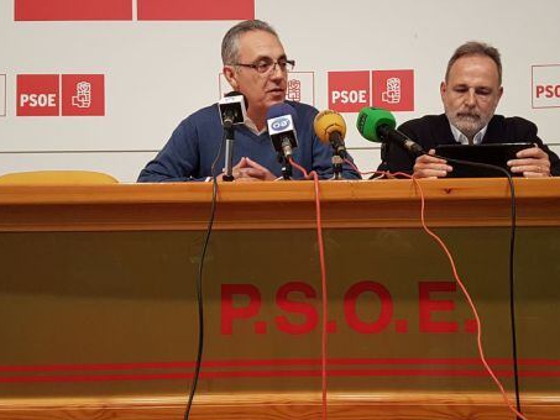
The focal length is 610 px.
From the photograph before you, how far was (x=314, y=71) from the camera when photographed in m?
2.54

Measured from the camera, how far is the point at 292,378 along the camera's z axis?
1056 mm

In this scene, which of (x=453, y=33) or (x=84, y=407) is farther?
(x=453, y=33)

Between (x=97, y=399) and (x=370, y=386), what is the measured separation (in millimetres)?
464

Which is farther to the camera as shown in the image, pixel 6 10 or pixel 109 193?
pixel 6 10

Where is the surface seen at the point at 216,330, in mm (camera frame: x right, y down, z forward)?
(-106, 206, 1071)

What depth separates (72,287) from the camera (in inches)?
43.2

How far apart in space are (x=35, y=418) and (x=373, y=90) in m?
1.85

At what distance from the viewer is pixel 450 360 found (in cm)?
103

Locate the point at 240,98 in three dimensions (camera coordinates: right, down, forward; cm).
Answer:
(-7, -21, 116)

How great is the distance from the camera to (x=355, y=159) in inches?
101

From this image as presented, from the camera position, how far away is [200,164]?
2046 millimetres

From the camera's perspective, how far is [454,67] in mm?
1982

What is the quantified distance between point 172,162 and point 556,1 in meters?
1.70

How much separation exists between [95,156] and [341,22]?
1.17m

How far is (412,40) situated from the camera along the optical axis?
2500 millimetres

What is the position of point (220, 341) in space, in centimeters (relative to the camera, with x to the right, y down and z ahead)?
(-10, 23, 107)

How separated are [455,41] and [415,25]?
18 centimetres

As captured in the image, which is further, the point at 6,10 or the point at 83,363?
the point at 6,10

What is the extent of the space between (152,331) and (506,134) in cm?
147

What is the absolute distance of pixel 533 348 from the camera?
1015 millimetres
